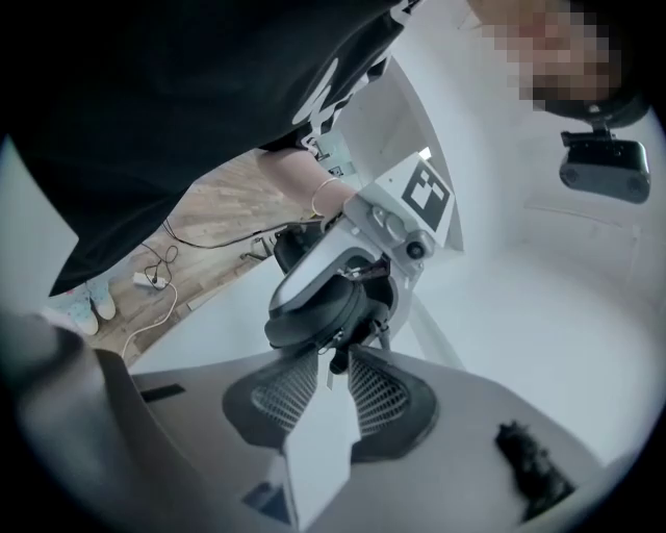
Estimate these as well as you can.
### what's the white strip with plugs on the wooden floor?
It looks like a power strip with cables running to it.

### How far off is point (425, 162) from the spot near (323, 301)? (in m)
roughly 0.161 metres

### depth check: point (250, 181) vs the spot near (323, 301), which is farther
point (250, 181)

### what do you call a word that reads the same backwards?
a palindrome

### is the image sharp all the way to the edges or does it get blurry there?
blurry toward the edges

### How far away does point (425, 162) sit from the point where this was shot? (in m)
roughly 0.126 metres

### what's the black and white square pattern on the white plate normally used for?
visual tracking or pose estimation

